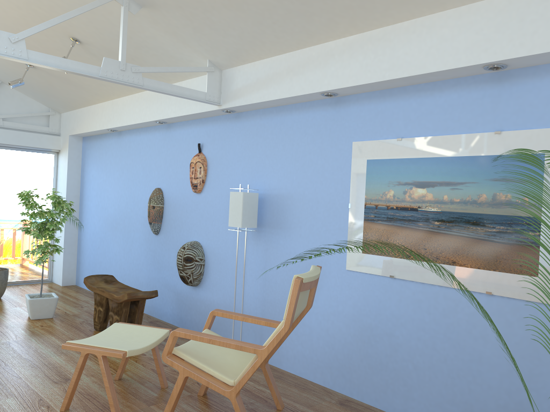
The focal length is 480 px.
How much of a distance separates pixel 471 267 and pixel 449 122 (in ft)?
2.96

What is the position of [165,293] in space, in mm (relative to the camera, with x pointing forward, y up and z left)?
(5268, -971, 1209)

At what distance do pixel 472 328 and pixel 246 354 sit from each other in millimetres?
1428

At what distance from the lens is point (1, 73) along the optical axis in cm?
632

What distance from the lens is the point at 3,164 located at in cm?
672

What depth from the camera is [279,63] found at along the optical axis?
3791 mm

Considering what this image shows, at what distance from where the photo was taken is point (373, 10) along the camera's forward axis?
9.78ft

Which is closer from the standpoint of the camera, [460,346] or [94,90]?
[460,346]

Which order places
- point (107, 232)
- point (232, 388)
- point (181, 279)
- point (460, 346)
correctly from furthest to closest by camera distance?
point (107, 232)
point (181, 279)
point (460, 346)
point (232, 388)

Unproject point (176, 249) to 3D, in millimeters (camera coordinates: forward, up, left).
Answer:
(5140, -472, 1064)

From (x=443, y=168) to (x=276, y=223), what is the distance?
1.53 meters

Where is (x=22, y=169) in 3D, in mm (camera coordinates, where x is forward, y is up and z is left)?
(6895, 533, 3658)

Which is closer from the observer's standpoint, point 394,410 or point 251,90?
point 394,410

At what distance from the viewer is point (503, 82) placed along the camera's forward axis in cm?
274

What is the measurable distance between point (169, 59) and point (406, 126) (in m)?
2.41

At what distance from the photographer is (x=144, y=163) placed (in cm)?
570

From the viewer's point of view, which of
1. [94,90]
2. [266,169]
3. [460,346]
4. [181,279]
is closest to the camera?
[460,346]

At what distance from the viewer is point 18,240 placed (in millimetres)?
6900

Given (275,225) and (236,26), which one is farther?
(275,225)

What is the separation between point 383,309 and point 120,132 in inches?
171

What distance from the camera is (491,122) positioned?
278 centimetres

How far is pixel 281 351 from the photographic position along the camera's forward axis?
3948 mm

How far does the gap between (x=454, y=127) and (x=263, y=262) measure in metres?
1.97
